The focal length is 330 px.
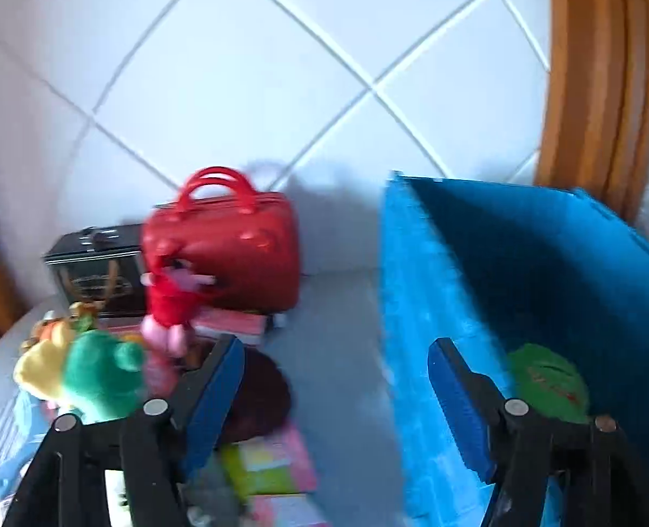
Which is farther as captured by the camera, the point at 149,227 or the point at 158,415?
the point at 149,227

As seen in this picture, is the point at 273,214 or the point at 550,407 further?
the point at 273,214

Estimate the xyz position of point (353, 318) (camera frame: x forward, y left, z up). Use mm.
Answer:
(669, -58, -111)

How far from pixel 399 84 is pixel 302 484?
2.368 feet

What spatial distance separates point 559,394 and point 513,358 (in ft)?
0.367

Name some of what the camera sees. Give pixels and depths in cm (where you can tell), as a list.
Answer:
- deep blue plastic crate [410,376]
- pale round tabletop [334,322]: 66.0 cm

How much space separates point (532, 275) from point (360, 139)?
46.8cm

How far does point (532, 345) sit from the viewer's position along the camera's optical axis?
0.493 meters

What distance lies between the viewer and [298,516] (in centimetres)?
29.8

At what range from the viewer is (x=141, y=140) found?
58.9 centimetres

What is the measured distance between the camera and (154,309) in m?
0.509

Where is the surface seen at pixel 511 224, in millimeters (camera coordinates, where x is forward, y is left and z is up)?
(558, -354, 72)

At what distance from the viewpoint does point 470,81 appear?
61.5 centimetres

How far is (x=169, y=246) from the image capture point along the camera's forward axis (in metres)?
0.539

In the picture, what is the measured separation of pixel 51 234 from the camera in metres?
0.648

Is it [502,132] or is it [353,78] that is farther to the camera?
[502,132]

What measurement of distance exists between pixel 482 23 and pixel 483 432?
80.9 cm

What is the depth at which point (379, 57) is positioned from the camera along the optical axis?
574 mm
